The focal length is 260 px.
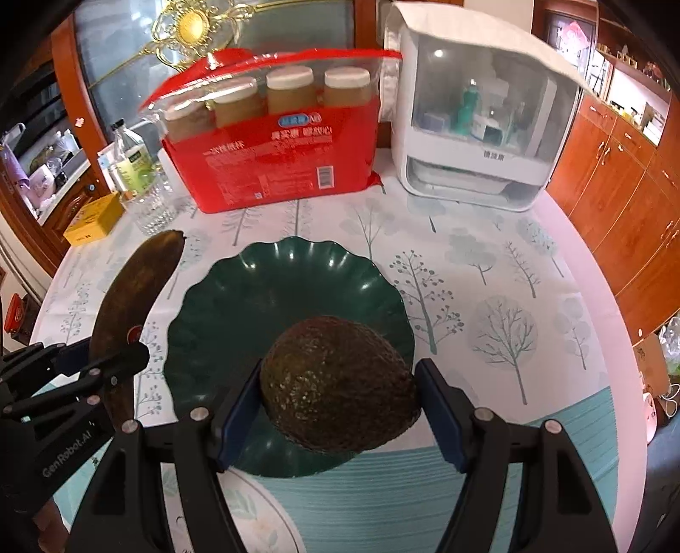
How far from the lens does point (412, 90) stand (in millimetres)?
228

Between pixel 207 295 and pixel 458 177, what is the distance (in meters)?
0.37

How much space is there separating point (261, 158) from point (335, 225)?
0.434ft

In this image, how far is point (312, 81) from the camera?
0.723 ft

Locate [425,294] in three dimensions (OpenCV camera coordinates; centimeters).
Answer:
(9.1, 0.2, 27.1)

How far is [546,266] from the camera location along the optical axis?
0.29 meters

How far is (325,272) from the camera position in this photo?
0.27 metres

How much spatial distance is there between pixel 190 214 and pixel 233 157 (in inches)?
6.09

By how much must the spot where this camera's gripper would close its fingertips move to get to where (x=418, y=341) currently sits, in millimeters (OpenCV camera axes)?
(74, 11, 112)

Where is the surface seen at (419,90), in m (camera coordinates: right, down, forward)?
(0.092, -0.237, 0.227)

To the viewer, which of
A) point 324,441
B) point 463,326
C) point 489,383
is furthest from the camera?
point 463,326

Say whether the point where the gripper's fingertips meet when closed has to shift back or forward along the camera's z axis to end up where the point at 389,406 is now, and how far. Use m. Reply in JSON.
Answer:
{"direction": "back", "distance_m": 0.041}

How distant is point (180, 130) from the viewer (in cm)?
22.2

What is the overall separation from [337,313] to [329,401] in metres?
0.17

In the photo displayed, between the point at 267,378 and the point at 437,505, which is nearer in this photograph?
the point at 267,378

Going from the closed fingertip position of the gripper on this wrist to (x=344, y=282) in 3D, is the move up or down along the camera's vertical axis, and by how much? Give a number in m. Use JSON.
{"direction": "up", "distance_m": 0.047}

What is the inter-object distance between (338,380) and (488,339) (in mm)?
218

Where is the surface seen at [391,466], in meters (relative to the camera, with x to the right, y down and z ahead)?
(0.042, 0.146, 0.180)

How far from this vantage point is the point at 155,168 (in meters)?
0.38

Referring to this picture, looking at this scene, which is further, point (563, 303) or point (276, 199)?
point (276, 199)

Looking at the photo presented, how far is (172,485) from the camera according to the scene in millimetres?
159

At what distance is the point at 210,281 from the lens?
0.26m

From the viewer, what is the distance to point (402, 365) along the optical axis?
0.10 metres

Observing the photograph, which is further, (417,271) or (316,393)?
(417,271)

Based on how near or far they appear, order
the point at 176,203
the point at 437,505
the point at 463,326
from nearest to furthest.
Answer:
the point at 437,505
the point at 463,326
the point at 176,203

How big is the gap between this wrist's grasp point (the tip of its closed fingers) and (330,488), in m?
0.13

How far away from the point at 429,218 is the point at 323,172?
0.16m
